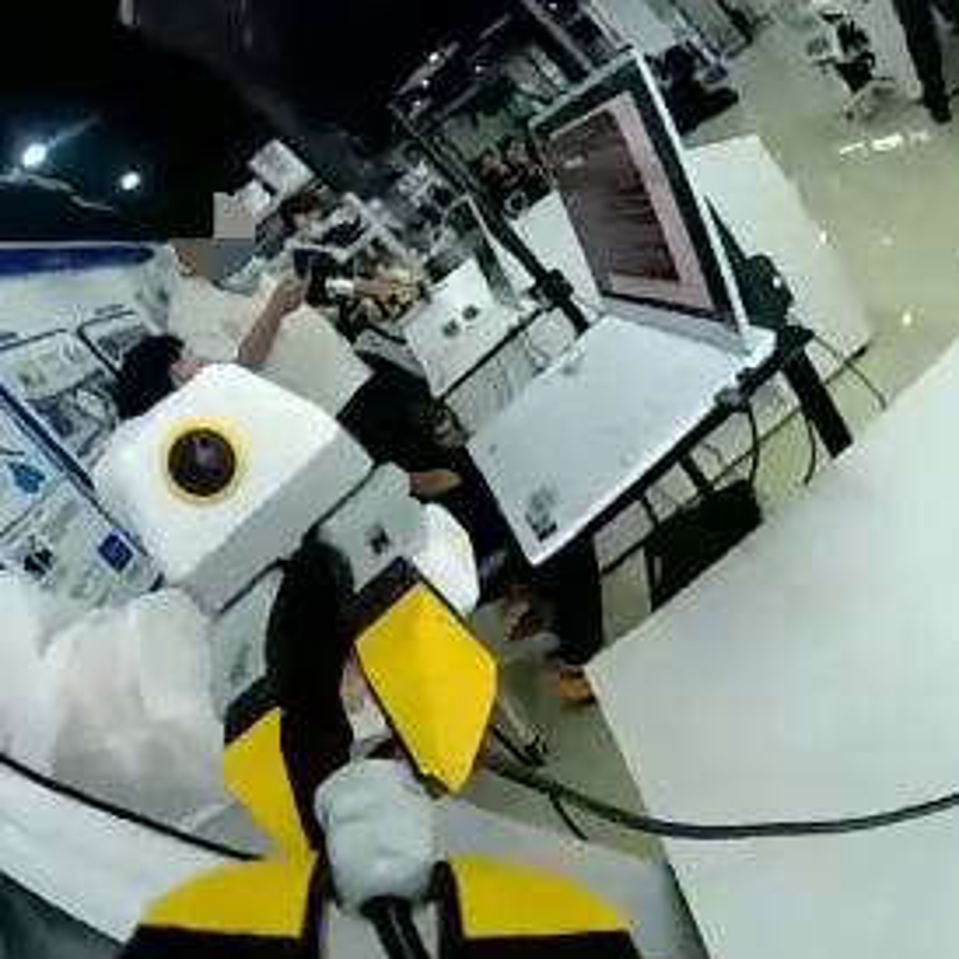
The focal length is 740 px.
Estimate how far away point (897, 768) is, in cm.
33.6
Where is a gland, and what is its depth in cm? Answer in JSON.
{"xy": [376, 824], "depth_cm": 11.9}
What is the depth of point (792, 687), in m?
0.44
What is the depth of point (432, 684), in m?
0.14
